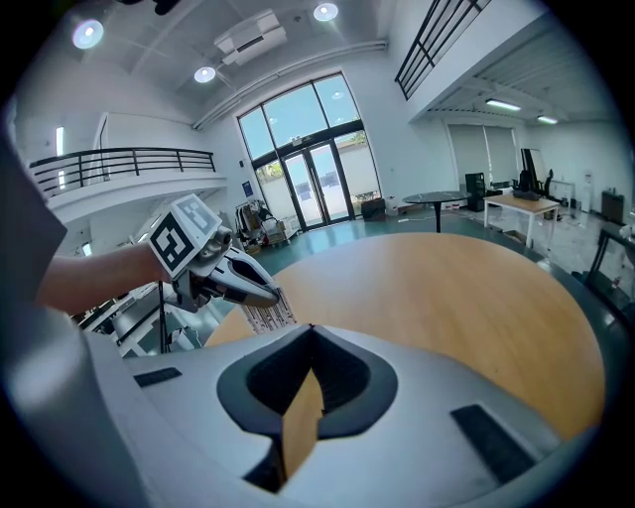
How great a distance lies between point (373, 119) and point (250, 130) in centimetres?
331.4

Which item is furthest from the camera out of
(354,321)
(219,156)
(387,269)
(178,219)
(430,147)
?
(219,156)

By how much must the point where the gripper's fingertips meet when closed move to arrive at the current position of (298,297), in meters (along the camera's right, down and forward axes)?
(-0.041, 0.081, 0.335)

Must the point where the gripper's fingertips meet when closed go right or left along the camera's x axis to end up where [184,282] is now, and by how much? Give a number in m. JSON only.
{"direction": "left", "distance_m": 0.145}

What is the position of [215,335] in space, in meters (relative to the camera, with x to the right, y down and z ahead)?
(-0.285, 0.241, 0.358)

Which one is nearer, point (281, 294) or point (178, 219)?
point (178, 219)

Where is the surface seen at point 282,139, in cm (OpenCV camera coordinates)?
(-84.8, -305.9, 341.4)

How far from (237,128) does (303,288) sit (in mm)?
5050

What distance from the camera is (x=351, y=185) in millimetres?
3669

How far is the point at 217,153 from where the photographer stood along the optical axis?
11.778 ft

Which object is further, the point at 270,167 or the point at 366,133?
the point at 270,167

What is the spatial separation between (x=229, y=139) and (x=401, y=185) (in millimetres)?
4885

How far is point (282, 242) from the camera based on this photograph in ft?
12.948

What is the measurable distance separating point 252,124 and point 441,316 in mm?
5274

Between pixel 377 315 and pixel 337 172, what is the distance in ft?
13.203

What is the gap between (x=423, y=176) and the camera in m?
2.953

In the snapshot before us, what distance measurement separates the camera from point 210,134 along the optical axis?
10.961ft

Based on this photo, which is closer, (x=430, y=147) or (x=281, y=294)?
(x=281, y=294)

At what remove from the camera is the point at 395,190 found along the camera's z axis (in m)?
3.290

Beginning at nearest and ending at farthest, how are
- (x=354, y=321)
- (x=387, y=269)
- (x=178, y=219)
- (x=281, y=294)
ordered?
(x=178, y=219), (x=281, y=294), (x=354, y=321), (x=387, y=269)

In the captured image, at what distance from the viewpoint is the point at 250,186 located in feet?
12.780

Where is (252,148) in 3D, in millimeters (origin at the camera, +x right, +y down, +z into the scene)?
(-1760, -3013, 3611)

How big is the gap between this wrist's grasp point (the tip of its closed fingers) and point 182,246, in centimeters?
15.1

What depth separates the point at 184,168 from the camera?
280.6 centimetres

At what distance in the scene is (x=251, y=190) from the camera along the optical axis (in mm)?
3951

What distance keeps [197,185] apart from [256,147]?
190.9 cm

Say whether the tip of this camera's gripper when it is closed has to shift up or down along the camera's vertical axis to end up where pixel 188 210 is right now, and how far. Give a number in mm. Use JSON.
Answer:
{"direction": "up", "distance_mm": 104}
